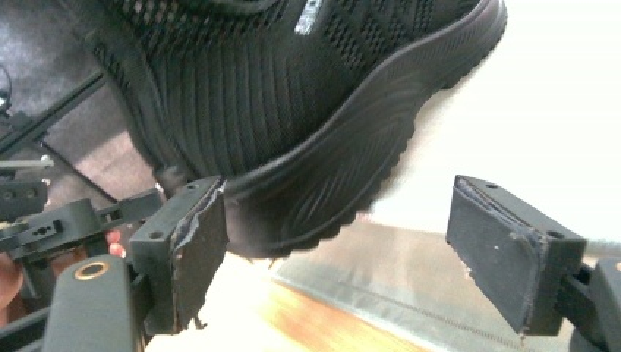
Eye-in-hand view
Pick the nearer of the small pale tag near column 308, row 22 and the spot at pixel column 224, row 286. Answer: small pale tag near column 308, row 22
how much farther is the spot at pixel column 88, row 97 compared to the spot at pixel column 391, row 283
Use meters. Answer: 0.740
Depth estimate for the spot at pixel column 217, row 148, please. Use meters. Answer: 0.125
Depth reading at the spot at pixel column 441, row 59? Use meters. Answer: 0.171
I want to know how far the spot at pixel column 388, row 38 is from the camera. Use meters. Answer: 0.149
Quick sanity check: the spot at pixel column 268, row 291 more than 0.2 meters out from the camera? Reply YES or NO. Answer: YES
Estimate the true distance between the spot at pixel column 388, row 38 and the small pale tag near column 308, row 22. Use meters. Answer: 0.042
